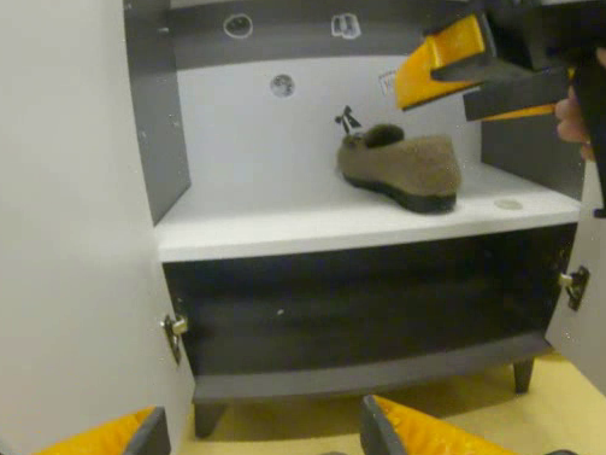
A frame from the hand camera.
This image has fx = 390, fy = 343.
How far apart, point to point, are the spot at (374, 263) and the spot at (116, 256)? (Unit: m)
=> 0.444 meters
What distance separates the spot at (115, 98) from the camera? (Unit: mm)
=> 254 millimeters
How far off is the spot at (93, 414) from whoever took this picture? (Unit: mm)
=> 185 millimeters
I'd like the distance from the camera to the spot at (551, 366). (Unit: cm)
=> 47.2 centimeters
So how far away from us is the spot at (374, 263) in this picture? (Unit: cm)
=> 61.8 centimeters
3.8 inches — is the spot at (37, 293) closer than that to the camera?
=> no
